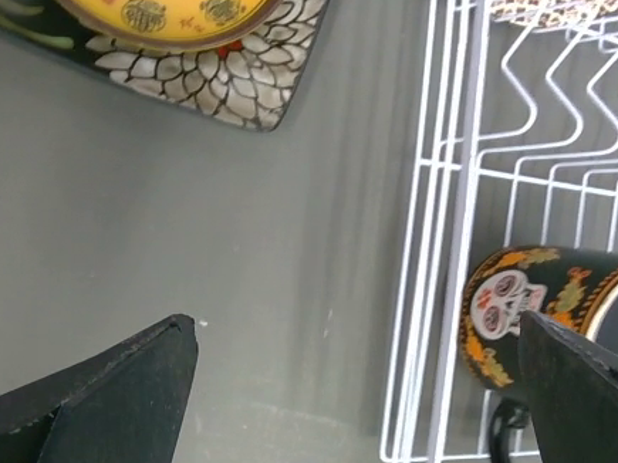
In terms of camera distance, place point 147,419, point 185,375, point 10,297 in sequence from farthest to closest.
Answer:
point 10,297, point 185,375, point 147,419

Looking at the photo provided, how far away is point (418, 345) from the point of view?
368 mm

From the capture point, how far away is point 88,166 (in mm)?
321

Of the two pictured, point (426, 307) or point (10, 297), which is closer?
point (10, 297)

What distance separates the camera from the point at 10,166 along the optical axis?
311mm

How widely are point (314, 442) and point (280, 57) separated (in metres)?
0.240

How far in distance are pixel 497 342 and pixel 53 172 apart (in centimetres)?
26.6

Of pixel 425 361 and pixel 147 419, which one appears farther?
pixel 425 361

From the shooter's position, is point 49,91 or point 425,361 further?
point 425,361

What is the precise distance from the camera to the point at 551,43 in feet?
1.283

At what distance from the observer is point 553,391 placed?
11.8 centimetres

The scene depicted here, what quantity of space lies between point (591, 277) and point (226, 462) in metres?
0.239

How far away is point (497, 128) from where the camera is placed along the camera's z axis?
382mm

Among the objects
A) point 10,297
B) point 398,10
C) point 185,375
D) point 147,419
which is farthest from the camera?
point 398,10

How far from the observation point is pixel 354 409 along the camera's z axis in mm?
361

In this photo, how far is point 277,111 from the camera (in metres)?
0.318

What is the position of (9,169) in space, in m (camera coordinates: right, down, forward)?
(-0.161, -0.033, 0.311)

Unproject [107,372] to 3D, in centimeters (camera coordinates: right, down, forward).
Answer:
(-3.7, 2.6, 10.3)

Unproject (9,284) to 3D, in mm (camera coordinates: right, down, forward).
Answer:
(-162, 29, 311)

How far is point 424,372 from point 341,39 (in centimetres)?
22.6

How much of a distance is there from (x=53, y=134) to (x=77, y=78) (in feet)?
0.110

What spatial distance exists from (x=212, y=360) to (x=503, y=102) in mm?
261

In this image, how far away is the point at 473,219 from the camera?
1.237 ft
